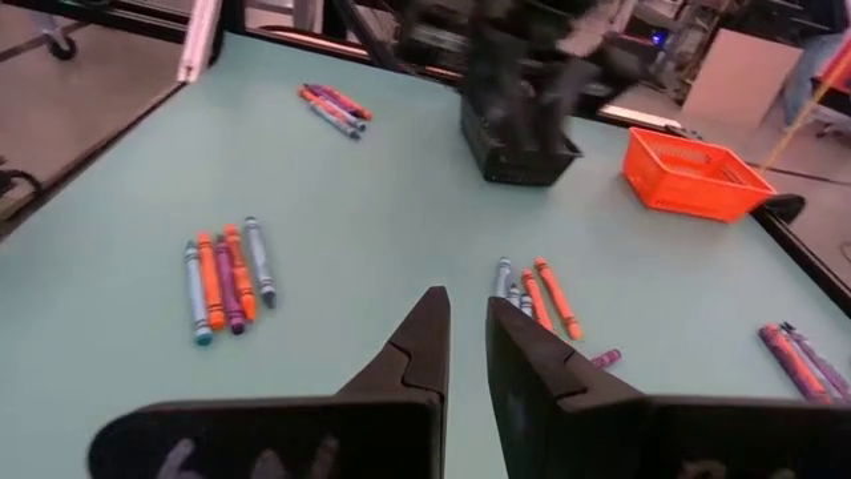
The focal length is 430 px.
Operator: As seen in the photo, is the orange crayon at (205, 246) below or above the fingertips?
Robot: above
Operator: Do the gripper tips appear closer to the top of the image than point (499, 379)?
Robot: yes
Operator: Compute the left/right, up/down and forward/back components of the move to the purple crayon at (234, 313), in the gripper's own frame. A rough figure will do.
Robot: 5 in to the left, 3 in down and 6 in forward
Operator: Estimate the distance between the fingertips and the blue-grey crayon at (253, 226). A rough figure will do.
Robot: 11 in
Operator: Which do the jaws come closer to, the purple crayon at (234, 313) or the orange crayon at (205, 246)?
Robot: the purple crayon
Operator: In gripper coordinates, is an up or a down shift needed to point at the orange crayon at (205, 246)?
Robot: down
